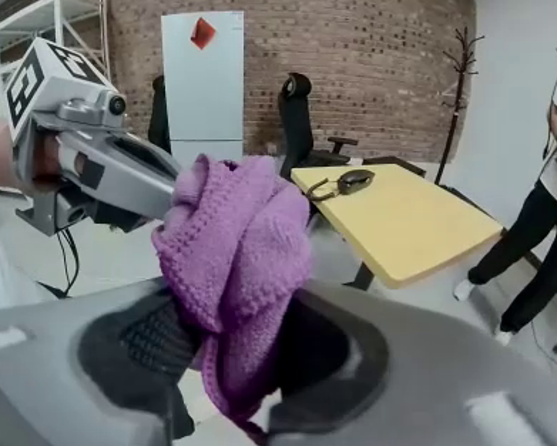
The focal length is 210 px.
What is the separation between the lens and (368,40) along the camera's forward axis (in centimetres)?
144.7

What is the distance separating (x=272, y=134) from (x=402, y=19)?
1677 millimetres

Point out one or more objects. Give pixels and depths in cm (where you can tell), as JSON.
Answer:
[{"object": "table", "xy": [413, 225], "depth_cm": 60.9}, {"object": "telephone", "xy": [354, 183], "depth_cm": 70.9}, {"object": "cloth", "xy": [237, 254]}, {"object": "white panel", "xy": [202, 103], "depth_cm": 112.3}]

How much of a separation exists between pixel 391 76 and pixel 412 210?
1.74 metres

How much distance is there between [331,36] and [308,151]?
104.8cm

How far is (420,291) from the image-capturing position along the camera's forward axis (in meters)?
1.39

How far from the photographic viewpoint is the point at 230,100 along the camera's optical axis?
114.8 cm

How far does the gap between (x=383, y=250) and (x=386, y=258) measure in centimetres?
3.0

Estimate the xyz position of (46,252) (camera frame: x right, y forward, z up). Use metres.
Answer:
(-1.597, 1.031, -0.329)

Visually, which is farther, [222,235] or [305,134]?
[305,134]

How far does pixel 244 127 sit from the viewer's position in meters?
1.81

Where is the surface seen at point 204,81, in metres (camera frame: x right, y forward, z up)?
(-0.424, 1.047, 0.834)

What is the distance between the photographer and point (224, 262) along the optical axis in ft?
0.28

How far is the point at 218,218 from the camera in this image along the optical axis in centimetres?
8.4

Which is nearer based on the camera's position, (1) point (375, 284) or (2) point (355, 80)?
(1) point (375, 284)

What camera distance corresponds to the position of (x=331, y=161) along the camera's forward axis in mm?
1179

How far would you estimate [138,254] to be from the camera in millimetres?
1262

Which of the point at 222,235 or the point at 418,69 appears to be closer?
the point at 222,235
